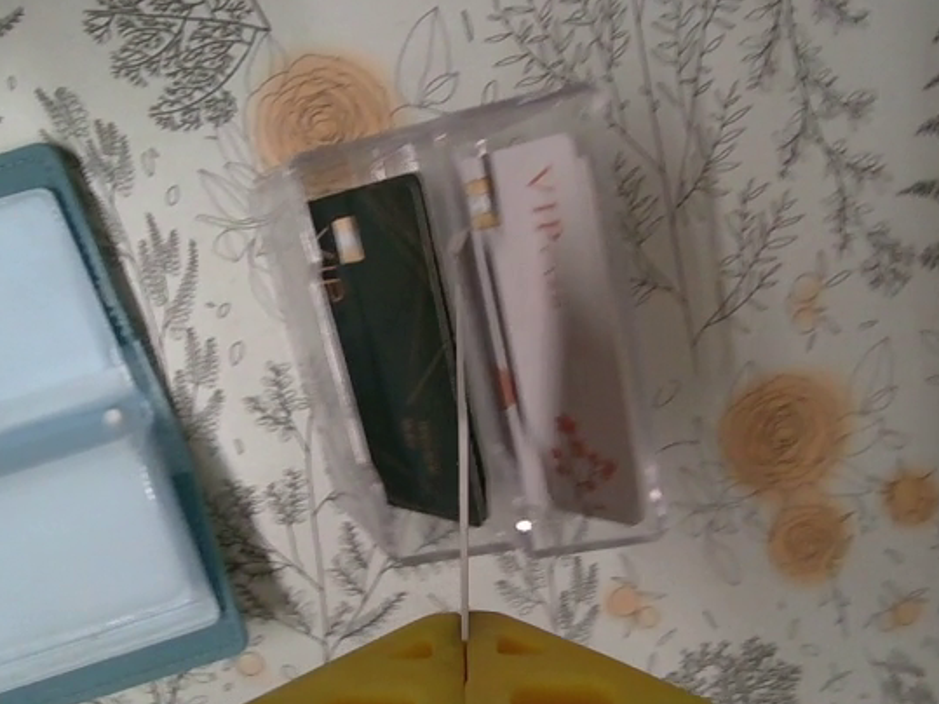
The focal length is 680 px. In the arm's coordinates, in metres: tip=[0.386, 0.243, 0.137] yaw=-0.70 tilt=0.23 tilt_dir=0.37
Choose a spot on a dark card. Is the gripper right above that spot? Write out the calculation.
Dark card: at (398, 345)
Going straight down, the gripper lands at: (421, 449)
Offset right in the picture ≈ -0.006 m
Offset up in the picture ≈ 0.027 m
Picture right, in the arm's axes = (cos(yaw), sin(yaw)) = (cos(-0.70), sin(-0.70)) = (0.765, -0.644)
Picture up, in the arm's axes = (-sin(yaw), cos(yaw)) = (0.644, 0.765)
Move = offset right * picture right + offset up * picture up = -0.006 * (0.765, -0.644) + 0.027 * (0.644, 0.765) = (0.013, 0.025) m
Target = tip + move = (0.386, 0.243) + (0.013, 0.025) = (0.399, 0.268) m
Length of the move = sqrt(0.013^2 + 0.025^2) = 0.028 m
Lined up (within 0.02 m)? 0.028 >= 0.02, so no
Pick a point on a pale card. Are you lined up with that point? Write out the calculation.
Pale card: at (572, 337)
Going straight down, the gripper lands at: (421, 449)
Offset right in the picture ≈ 0.033 m
Offset up in the picture ≈ 0.031 m
Picture right, in the arm's axes = (cos(yaw), sin(yaw)) = (cos(-0.70), sin(-0.70)) = (0.765, -0.644)
Picture up, in the arm's axes = (-sin(yaw), cos(yaw)) = (0.644, 0.765)
Move = offset right * picture right + offset up * picture up = 0.033 * (0.765, -0.644) + 0.031 * (0.644, 0.765) = (0.045, 0.002) m
Target = tip + move = (0.386, 0.243) + (0.045, 0.002) = (0.431, 0.245) m
Length of the move = sqrt(0.045^2 + 0.002^2) = 0.045 m
Lined up (within 0.02 m)? 0.045 >= 0.02, so no
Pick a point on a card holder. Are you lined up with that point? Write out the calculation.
Card holder: at (32, 441)
Going straight down, the gripper lands at: (421, 449)
Offset right in the picture ≈ -0.112 m
Offset up in the picture ≈ -0.003 m
Picture right, in the arm's axes = (cos(yaw), sin(yaw)) = (cos(-0.70), sin(-0.70)) = (0.765, -0.644)
Picture up, in the arm's axes = (-sin(yaw), cos(yaw)) = (0.644, 0.765)
Move = offset right * picture right + offset up * picture up = -0.112 * (0.765, -0.644) + (-0.003) * (0.644, 0.765) = (-0.088, 0.070) m
Target = tip + move = (0.386, 0.243) + (-0.088, 0.070) = (0.298, 0.313) m
Length of the move = sqrt((-0.088)^2 + 0.070^2) = 0.112 m
Lined up (within 0.02 m)? 0.112 >= 0.02, so no
